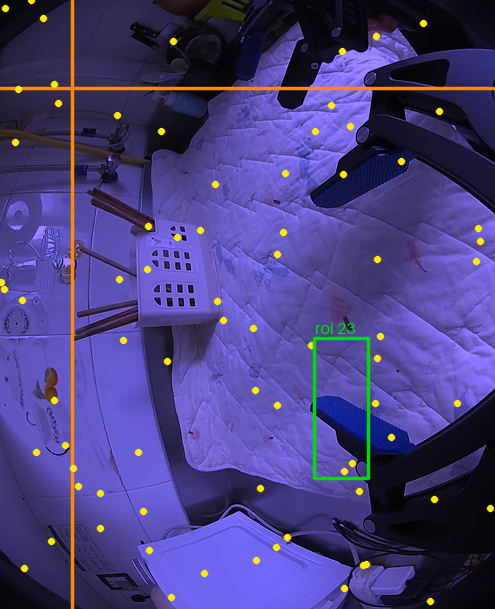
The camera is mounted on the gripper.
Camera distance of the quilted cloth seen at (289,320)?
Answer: 271 millimetres
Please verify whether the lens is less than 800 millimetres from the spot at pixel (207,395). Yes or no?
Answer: yes
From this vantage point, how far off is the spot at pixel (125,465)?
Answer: 327 millimetres
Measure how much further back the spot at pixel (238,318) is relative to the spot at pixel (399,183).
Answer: 197 millimetres
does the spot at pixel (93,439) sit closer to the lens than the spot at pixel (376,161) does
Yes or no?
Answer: no
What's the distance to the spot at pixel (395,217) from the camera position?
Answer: 166 millimetres
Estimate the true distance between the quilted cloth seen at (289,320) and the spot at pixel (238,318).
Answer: 102 millimetres
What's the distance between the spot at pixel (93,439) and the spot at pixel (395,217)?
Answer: 547 millimetres
